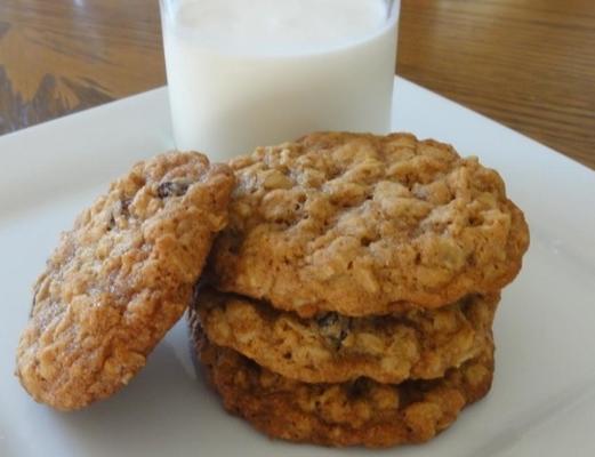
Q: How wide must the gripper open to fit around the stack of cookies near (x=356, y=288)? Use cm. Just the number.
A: 8.8
